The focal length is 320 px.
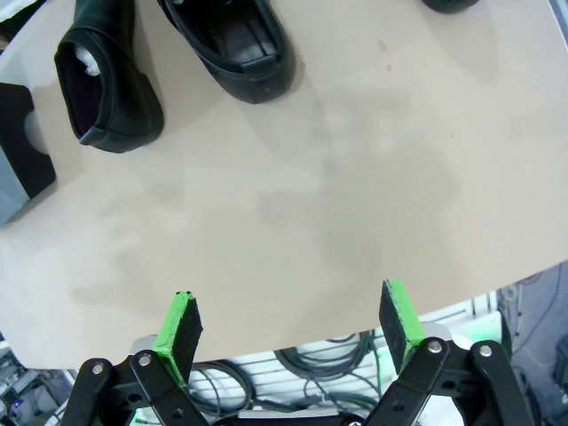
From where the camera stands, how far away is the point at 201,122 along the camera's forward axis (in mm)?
318

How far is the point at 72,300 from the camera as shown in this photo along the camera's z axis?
43.8 cm

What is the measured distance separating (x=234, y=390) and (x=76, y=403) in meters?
0.623

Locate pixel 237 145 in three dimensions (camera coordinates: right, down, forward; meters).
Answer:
(-0.047, -0.077, 0.318)

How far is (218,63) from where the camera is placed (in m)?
0.227

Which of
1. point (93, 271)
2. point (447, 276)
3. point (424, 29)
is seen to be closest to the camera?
point (424, 29)

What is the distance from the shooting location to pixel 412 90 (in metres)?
0.271

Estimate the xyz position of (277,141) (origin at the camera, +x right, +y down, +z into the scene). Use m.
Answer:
(-0.007, -0.079, 0.310)

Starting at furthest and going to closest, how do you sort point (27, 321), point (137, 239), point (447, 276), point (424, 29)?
point (27, 321) > point (137, 239) > point (447, 276) > point (424, 29)

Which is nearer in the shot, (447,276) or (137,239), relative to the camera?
(447,276)

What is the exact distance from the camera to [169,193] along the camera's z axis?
1.142ft

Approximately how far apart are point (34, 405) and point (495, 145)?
3381mm

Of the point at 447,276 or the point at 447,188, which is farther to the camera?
the point at 447,276

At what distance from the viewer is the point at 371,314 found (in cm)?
34.5

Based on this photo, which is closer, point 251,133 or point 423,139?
point 423,139

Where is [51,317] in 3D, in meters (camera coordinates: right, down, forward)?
(-0.431, 0.176, 0.469)

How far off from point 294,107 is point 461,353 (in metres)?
0.264

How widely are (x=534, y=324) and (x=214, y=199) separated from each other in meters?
1.674

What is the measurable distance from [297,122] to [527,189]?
255mm

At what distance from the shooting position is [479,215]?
0.291 metres

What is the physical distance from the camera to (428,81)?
26.5cm

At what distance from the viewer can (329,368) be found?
54.2cm

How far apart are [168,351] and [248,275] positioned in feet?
0.860
